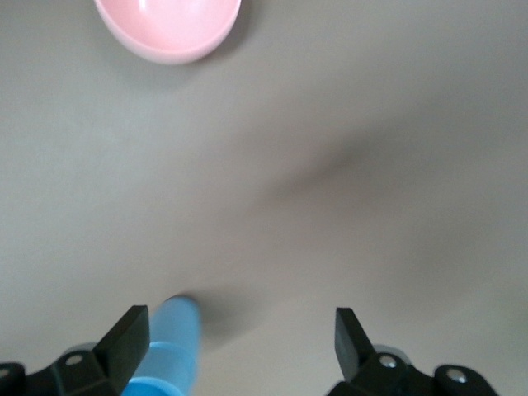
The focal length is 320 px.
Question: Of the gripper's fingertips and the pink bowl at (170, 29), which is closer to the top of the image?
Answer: the pink bowl at (170, 29)

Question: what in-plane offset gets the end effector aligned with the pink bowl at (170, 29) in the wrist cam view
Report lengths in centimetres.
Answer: 8.6 left and 21.5 up

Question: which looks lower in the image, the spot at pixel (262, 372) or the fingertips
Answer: the spot at pixel (262, 372)

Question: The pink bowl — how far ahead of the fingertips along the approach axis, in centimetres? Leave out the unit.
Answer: 19.1

